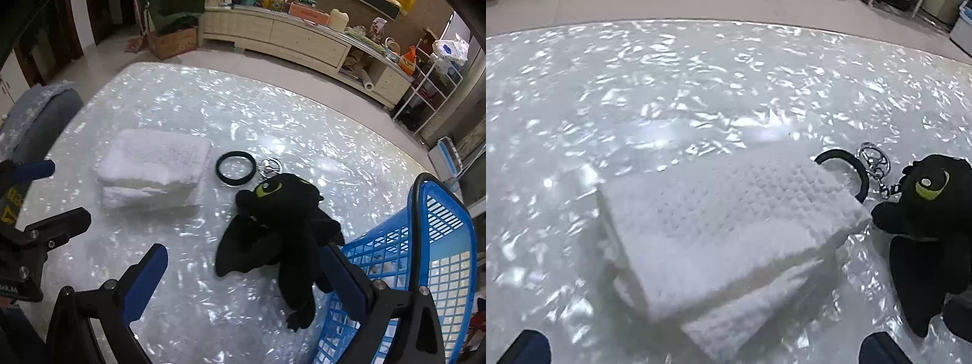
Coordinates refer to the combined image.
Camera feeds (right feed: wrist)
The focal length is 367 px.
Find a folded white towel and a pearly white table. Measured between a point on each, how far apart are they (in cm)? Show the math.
Folded white towel: at (727, 236), depth ≈ 17.5 cm
Pearly white table: at (636, 104), depth ≈ 25.5 cm
Difference across the image ≈ 11.1 cm
Depth difference = 25.5 - 17.5 = 8.0 cm
Total distance = √(difference across the image² + depth difference²) = √(11.1² + 8.0²) = 13.7 cm
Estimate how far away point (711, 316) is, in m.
0.159
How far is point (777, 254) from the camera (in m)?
0.172
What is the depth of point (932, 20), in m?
1.396
